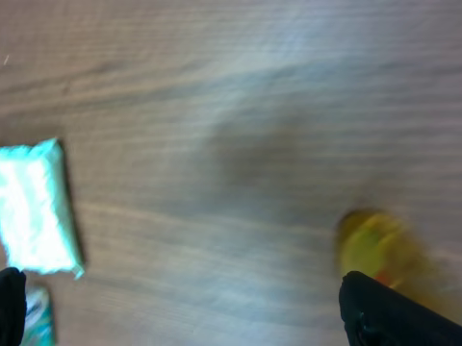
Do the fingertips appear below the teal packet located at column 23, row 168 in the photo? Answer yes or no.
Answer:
yes
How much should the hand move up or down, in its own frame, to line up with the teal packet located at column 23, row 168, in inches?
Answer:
down: 1.3 inches
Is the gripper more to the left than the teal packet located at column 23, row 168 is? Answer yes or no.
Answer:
no
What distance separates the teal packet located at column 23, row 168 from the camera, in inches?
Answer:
roughly 10.1 inches
